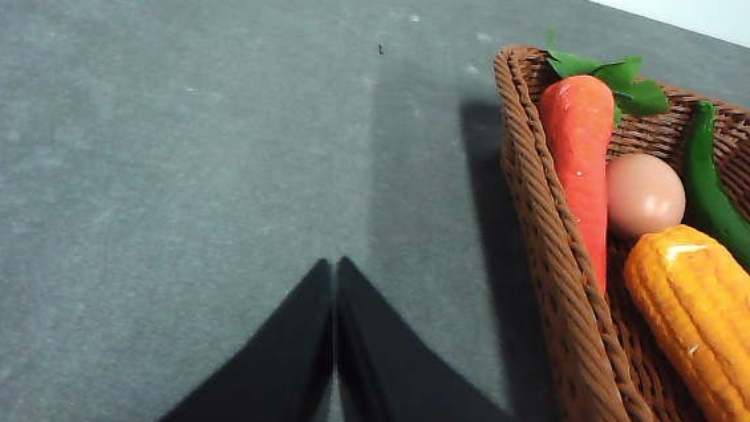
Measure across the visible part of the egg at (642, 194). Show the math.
Physical size ≈ 3.9 cm
Opposite edges: (608, 196), (683, 193)
Size in the image = √((683 - 608)² + (196 - 193)²) = 75 px
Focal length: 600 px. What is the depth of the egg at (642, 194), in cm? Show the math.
Distance = focal length × physical size / size in the image = 600 × 3.9 / 75 = 31.2 cm
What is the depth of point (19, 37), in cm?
36.9
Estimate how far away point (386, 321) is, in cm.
9.4
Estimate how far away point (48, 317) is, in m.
0.228
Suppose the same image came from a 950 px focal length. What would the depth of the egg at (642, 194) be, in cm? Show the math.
Distance = focal length × physical size / size in the image = 950 × 3.9 / 75 = 49.4 cm
